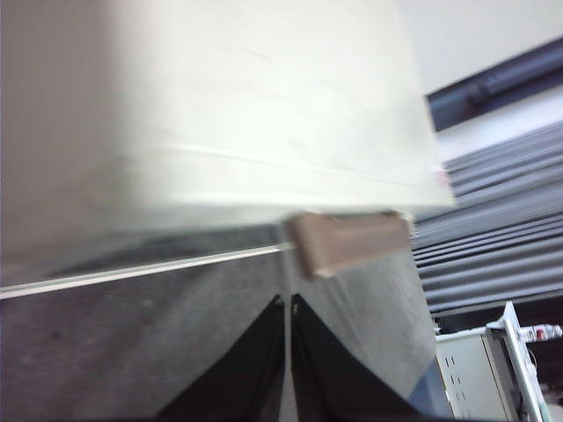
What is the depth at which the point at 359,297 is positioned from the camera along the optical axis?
2.138 feet

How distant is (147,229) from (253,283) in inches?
13.04

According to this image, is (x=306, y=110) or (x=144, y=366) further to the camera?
(x=144, y=366)

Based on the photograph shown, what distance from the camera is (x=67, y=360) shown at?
0.257 m

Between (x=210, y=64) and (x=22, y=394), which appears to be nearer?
(x=210, y=64)

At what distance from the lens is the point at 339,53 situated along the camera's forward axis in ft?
0.673

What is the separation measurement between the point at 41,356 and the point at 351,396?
245 mm

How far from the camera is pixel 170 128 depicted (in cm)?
10.1

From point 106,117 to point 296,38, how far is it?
0.308ft

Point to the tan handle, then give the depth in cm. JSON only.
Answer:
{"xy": [351, 242], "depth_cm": 18.3}

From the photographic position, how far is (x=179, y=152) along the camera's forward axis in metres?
0.101

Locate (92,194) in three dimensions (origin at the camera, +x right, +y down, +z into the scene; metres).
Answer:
(-0.052, -0.005, 0.108)

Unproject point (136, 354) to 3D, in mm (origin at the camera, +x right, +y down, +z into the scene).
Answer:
(-112, 106, 297)

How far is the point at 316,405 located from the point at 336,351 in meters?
0.015

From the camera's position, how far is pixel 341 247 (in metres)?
0.173

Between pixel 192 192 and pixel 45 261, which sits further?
pixel 45 261

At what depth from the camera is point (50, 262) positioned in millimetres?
160

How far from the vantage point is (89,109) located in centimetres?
10.7
